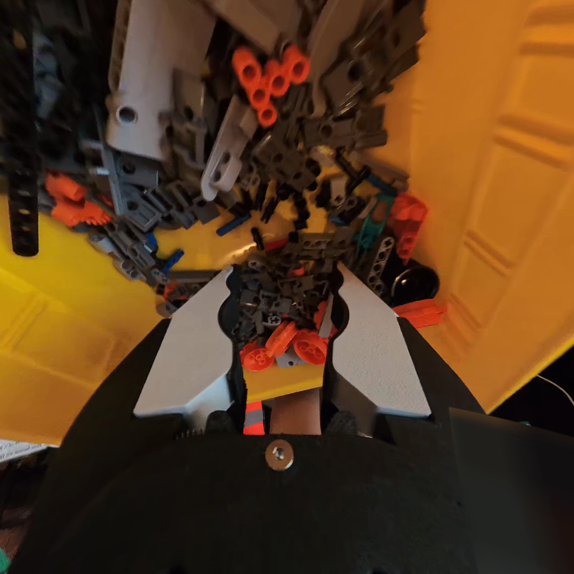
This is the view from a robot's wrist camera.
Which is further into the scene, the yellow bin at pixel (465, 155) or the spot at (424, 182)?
the spot at (424, 182)

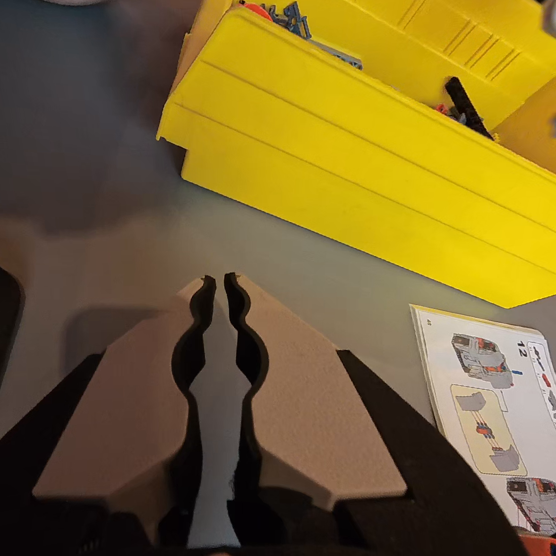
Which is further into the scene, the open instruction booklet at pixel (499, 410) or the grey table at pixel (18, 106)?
the open instruction booklet

